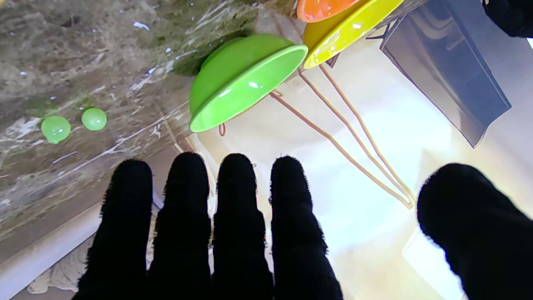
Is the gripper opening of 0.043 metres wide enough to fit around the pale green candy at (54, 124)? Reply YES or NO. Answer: YES
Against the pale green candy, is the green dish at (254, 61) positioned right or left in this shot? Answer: right
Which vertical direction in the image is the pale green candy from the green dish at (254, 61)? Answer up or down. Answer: down
